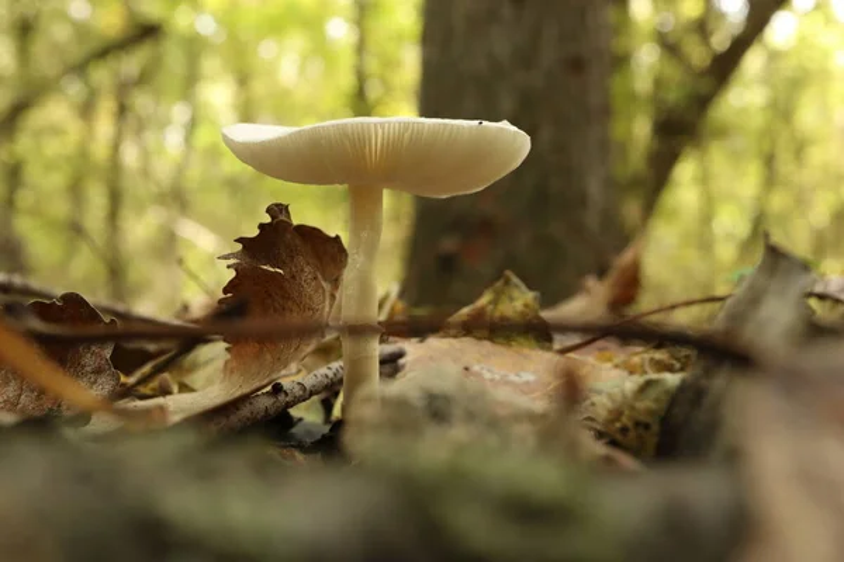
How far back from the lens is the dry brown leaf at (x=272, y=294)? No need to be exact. 11 inches
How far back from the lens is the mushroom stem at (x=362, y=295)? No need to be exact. 12 inches
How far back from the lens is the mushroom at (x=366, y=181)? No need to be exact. 13 inches
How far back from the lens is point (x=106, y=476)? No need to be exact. 7 inches
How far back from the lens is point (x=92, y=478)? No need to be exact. 7 inches
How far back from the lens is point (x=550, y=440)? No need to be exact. 7 inches
